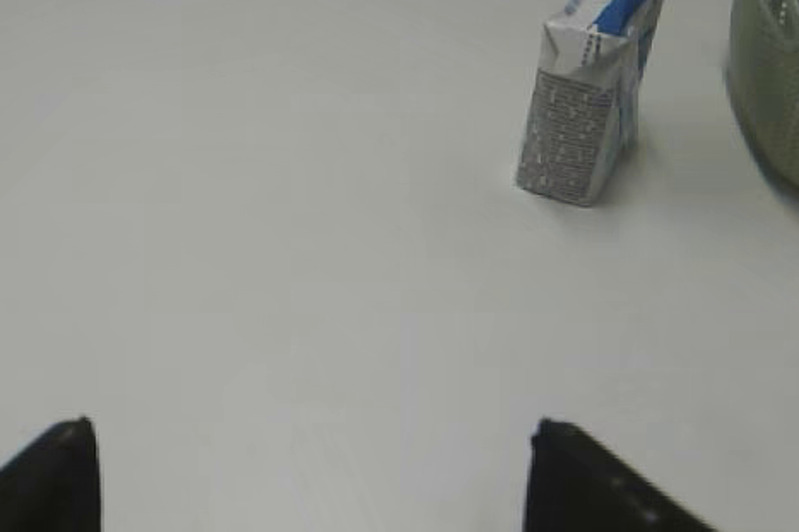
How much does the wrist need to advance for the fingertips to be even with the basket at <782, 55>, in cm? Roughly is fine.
approx. 29 cm
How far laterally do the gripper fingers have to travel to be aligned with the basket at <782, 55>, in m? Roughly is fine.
0.22 m to the right
